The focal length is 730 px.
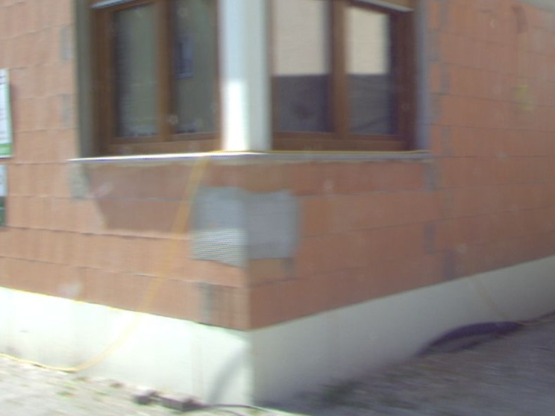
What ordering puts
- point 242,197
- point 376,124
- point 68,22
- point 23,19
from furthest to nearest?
point 376,124 → point 23,19 → point 68,22 → point 242,197

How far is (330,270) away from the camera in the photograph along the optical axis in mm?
5004

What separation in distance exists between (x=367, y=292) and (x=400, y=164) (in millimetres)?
981

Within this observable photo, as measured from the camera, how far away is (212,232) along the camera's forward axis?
4722 millimetres

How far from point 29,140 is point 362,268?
292 cm

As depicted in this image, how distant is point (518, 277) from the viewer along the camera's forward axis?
6746mm

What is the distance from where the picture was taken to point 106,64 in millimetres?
5894

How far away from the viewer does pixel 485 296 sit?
627cm

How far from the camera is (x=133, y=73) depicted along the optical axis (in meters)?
5.96

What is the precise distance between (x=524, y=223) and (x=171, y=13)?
3.70 m

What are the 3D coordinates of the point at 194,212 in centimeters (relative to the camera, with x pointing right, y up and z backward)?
(-49, -2, -483)

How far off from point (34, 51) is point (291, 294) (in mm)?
2986

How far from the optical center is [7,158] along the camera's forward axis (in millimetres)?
6717

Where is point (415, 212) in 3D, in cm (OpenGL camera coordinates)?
(107, -3, -563)

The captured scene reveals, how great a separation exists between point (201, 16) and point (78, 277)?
214 cm

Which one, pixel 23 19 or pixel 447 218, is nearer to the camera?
pixel 447 218

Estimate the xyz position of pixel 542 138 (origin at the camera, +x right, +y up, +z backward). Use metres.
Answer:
(2.63, 0.66, -6.96)

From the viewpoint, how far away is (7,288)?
6.83 m

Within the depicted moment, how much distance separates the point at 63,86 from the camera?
19.6 feet

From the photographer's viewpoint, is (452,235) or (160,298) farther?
(452,235)

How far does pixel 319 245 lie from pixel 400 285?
932 millimetres

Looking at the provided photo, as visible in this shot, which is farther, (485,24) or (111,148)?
(485,24)

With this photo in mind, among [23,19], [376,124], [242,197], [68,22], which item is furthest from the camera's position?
[376,124]
